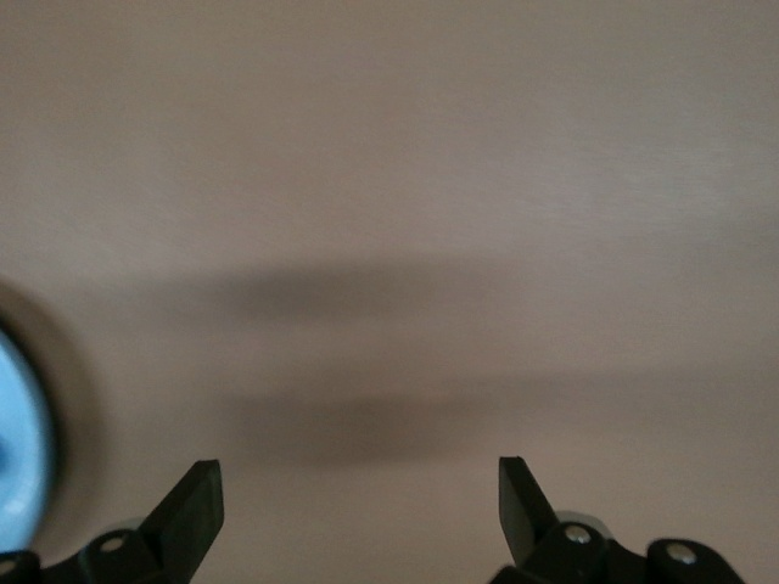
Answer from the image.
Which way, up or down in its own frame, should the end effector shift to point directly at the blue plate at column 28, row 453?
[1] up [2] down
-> 2
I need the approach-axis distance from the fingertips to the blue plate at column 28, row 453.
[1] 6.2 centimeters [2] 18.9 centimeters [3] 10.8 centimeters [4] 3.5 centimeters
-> 3
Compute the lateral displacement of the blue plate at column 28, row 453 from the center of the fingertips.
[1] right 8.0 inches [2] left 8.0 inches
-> 2
